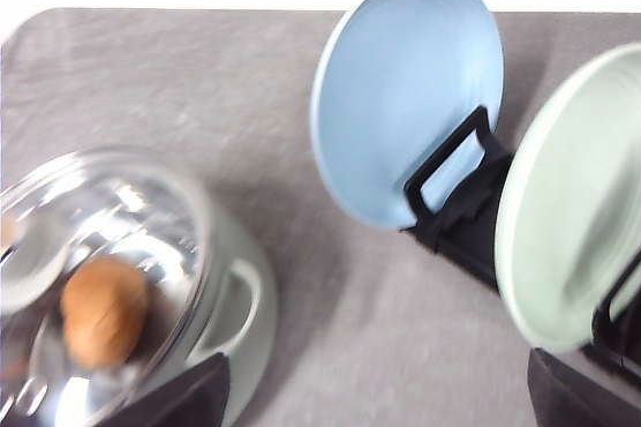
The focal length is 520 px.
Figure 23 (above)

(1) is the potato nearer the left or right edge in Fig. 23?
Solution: left
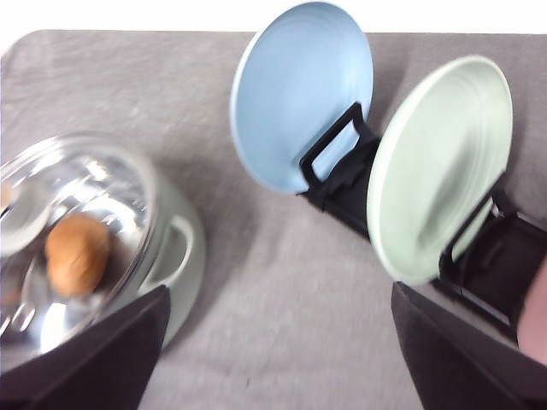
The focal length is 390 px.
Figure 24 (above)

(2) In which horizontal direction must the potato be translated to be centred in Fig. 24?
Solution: right
